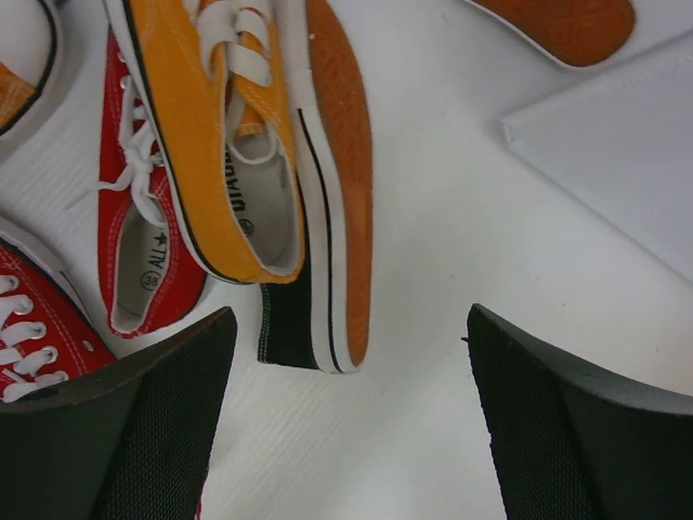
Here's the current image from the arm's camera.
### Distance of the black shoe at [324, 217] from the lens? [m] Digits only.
0.263

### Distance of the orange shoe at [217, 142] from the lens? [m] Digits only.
0.207

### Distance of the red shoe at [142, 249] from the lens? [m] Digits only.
0.275

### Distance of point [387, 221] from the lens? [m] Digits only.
0.341

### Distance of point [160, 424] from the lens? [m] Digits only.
0.093

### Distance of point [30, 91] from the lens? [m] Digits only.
0.248

